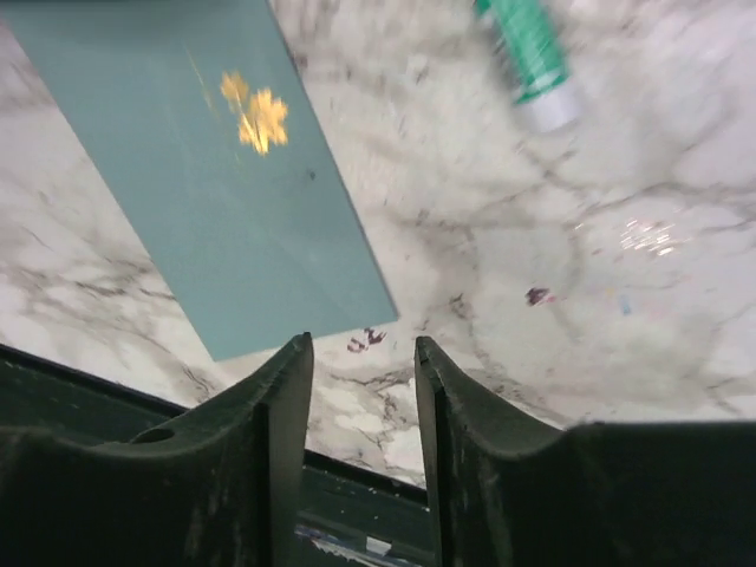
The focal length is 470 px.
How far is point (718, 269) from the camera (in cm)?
18.1
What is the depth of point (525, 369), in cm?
22.0
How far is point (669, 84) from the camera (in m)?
0.16
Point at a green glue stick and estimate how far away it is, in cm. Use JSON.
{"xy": [545, 91], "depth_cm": 14.8}
